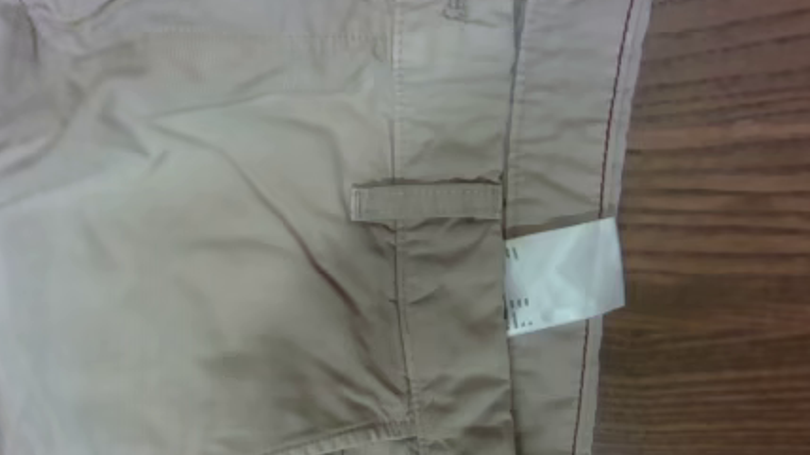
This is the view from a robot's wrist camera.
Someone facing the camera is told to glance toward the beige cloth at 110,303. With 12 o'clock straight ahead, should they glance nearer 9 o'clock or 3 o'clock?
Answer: 3 o'clock
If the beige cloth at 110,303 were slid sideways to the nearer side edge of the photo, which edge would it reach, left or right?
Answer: left
